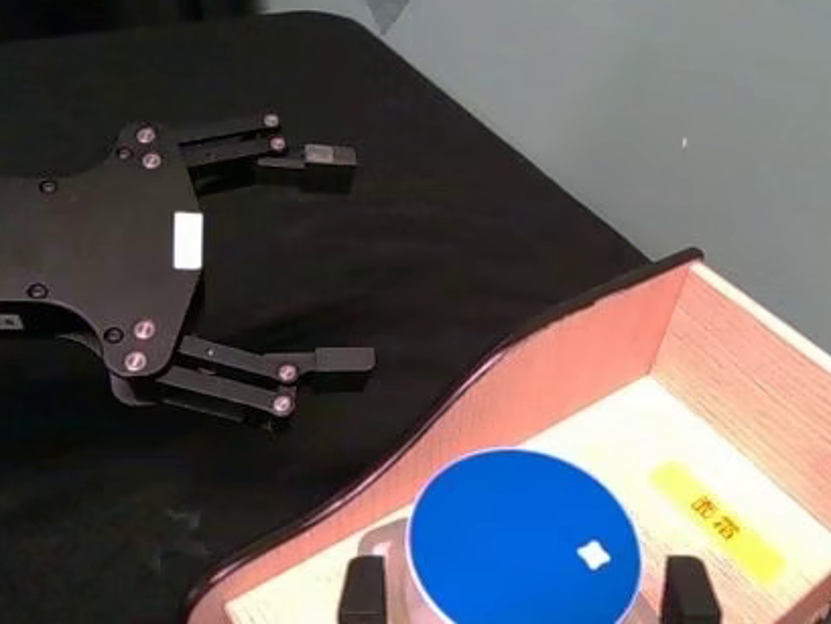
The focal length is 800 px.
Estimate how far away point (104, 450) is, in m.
0.348
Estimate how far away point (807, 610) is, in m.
0.238
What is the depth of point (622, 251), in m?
0.524
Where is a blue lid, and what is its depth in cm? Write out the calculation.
Pixel: (519, 547)
Endpoints: (424, 493), (626, 609)
Size in pixels = √((626 − 424)² + (609 − 493)²) = 233 px
True size ≈ 4.5 cm
Depth = focal length × true size ÷ size in pixels = 800 × 4.5 ÷ 233 = 15.5 cm
